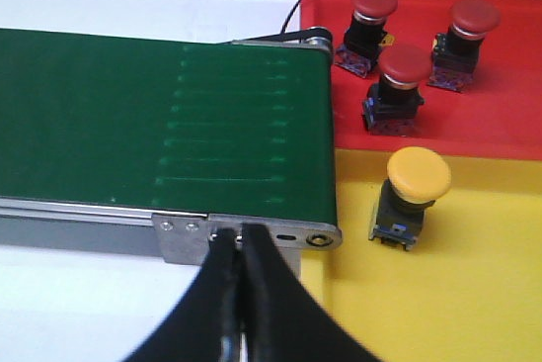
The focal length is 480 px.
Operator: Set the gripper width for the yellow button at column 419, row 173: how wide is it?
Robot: 3.7 cm
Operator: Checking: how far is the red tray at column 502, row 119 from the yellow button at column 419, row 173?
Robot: 17.6 cm
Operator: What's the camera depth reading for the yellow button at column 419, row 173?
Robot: 29.9 cm
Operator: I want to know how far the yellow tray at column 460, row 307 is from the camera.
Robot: 32.5 cm
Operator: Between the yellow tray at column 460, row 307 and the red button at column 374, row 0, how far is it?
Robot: 23.9 cm
